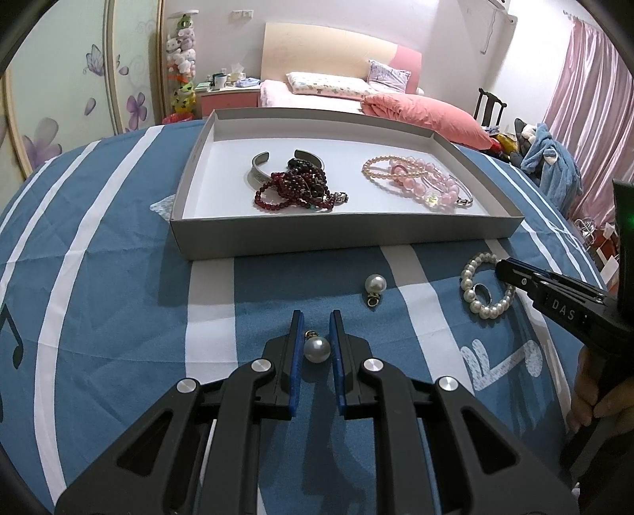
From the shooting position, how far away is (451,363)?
4.91 inches

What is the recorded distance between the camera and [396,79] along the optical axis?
1.711 metres

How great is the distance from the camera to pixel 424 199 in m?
0.227

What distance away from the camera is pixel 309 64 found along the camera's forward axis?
1.601 metres

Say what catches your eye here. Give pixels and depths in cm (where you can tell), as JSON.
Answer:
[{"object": "white pearl bracelet", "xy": [468, 295]}, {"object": "grey tray", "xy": [344, 237], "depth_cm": 15.7}, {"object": "pearl pendant", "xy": [317, 349], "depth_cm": 11.3}, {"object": "silver cuff", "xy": [260, 170]}]

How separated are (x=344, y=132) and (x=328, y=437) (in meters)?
0.325

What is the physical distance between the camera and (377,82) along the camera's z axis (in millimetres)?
1722

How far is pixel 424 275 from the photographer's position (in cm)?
16.7

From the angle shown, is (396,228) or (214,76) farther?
(214,76)

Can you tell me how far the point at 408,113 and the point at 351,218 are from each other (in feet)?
3.886

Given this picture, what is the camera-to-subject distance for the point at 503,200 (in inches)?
8.92

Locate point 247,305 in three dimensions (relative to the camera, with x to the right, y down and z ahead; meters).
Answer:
(-0.039, 0.027, 0.132)

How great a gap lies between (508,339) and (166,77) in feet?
7.804

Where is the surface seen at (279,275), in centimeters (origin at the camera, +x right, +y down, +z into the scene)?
(-2.2, 1.1, 14.9)

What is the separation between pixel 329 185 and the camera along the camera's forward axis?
8.59 inches

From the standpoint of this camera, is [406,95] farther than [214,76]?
No

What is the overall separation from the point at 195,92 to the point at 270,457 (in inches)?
86.89

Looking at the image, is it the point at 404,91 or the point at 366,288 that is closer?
the point at 366,288
